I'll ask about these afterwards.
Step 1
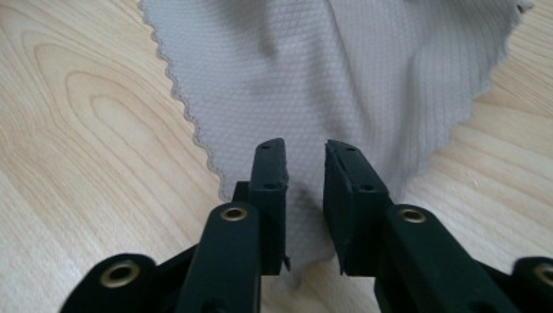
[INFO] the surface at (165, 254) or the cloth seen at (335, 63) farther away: The cloth seen at (335, 63).
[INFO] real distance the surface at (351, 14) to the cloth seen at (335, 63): 54 mm.
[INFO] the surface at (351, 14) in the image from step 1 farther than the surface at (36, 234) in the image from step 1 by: 53 mm.
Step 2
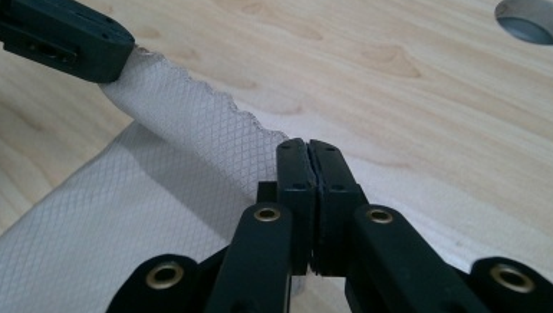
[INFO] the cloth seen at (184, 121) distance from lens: 124 mm.
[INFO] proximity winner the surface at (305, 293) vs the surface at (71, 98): The surface at (305, 293).
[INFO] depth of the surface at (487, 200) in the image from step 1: 119 mm.
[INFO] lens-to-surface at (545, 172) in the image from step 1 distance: 124 mm.
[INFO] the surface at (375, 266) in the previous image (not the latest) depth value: 76 mm.
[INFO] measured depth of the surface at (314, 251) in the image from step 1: 95 mm.
